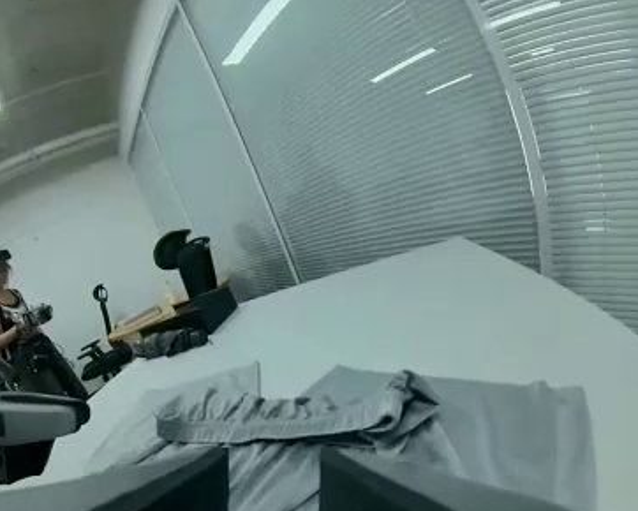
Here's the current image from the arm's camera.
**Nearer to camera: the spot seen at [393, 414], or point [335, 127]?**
the spot seen at [393, 414]

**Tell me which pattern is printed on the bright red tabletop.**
The tabletop is not red; it is plain white with no printed pattern.

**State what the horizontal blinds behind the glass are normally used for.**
Blocking light and giving privacy

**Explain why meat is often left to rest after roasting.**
Resting lets the juices redistribute so the meat stays moist when it is cut.

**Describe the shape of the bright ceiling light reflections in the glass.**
They are long, thin, straight strips.

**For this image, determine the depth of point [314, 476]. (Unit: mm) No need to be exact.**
approximately 163 millimeters

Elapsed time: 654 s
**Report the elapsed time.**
The elapsed time is 654 seconds.

